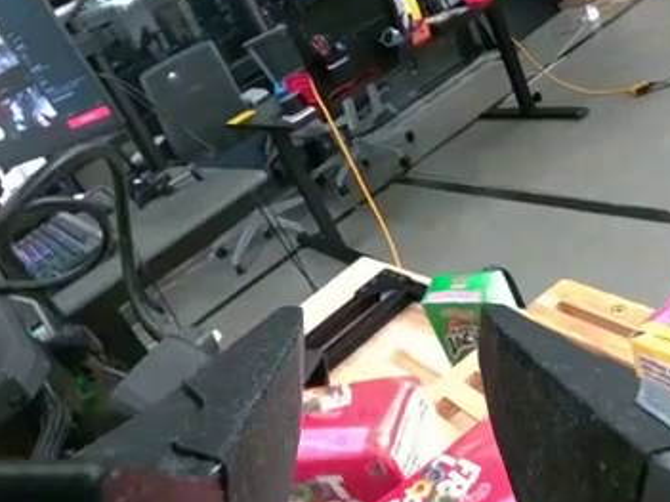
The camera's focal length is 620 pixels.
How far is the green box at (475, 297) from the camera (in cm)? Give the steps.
Actual size ~ 8.3 cm
Endpoints: (433, 327), (505, 277)
Size in the image = sqrt((505 - 433)**2 + (327 - 277)**2) = 88 px
Distance = focal length * actual size / size in the image = 620 * 8.3 / 88 = 58.5 cm
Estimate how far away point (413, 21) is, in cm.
277.4
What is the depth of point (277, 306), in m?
2.811
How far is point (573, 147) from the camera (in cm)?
293.4
